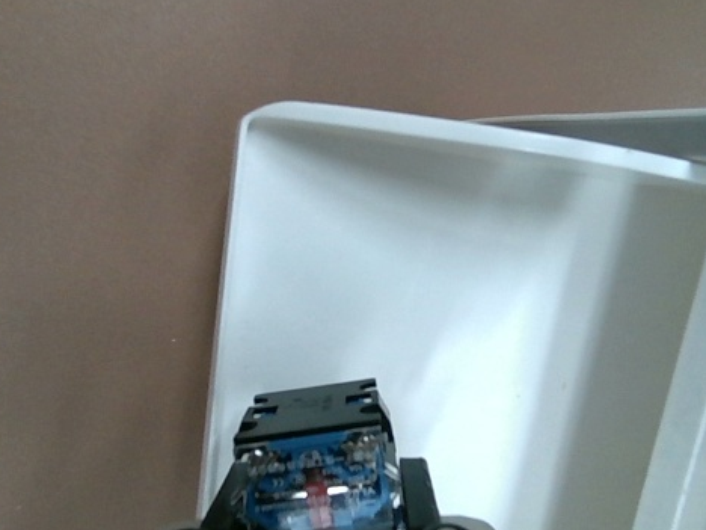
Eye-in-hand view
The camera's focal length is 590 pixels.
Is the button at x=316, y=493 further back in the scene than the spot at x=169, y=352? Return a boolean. False
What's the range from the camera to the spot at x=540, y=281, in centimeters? 21.3 cm
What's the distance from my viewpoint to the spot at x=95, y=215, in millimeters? 232 mm
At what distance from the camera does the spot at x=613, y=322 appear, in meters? 0.210 m
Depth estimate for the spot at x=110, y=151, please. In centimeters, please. 22.9 cm
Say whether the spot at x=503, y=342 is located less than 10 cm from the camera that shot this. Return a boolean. False
